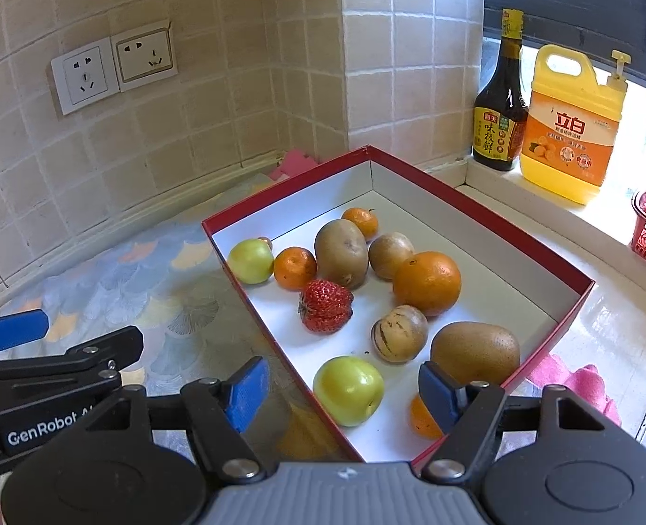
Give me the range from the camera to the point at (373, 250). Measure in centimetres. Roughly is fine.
33 cm
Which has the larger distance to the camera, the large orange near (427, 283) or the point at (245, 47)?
the point at (245, 47)
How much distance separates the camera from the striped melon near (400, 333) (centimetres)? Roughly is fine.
25 cm
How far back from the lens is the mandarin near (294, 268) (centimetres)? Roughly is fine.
33 cm
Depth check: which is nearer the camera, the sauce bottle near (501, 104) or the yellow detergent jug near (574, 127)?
the yellow detergent jug
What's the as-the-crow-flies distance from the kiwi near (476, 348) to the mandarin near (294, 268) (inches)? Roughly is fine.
7 in
